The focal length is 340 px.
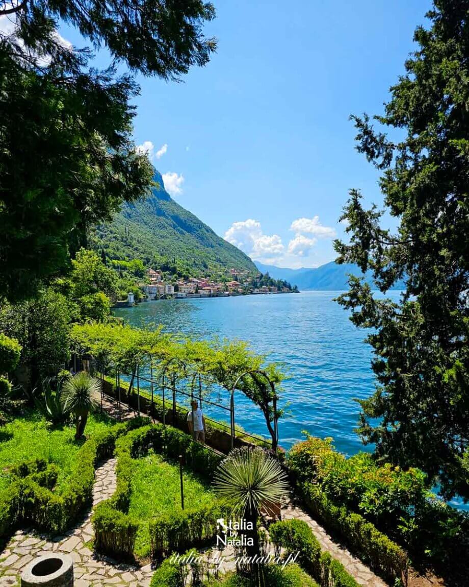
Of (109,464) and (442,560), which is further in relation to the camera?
(109,464)

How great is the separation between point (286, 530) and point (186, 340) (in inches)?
319

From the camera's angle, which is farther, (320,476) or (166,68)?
(320,476)

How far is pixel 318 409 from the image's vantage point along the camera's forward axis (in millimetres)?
20953

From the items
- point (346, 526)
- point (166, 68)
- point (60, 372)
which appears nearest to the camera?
point (166, 68)

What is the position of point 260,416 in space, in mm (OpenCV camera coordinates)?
(1651, 7744, 21422)

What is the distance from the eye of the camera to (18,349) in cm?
1154

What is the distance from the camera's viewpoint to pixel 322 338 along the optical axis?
47219 millimetres

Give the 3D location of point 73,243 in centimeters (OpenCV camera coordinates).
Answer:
(-234, -72, 494)

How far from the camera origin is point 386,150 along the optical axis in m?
8.91

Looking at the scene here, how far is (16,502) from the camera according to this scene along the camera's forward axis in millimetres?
6688

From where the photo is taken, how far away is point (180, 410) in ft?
42.1

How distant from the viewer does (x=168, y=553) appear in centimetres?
607

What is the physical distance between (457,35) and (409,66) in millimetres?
1271

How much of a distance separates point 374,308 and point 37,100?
772cm

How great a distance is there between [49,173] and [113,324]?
23247 millimetres

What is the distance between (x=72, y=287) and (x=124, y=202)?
59.3 feet

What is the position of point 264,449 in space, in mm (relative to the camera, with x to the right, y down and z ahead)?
(734, 3769, 8242)

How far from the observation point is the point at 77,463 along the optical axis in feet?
27.7

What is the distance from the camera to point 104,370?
18.1 metres

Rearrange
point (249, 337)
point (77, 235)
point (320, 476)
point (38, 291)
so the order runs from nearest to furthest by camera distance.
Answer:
point (38, 291), point (77, 235), point (320, 476), point (249, 337)

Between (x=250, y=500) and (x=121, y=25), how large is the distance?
21.0 ft

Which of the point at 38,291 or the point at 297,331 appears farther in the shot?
the point at 297,331
